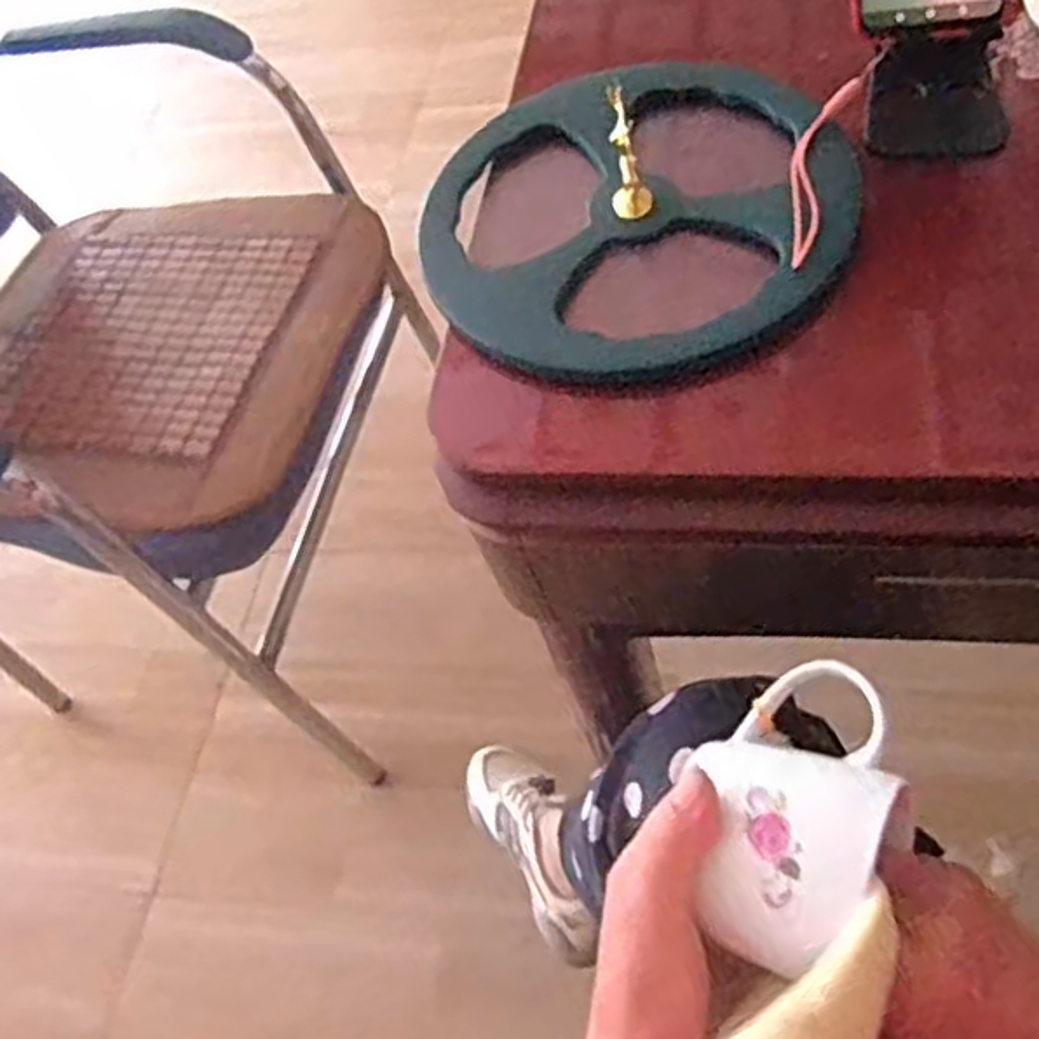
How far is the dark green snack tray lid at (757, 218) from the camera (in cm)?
56.7
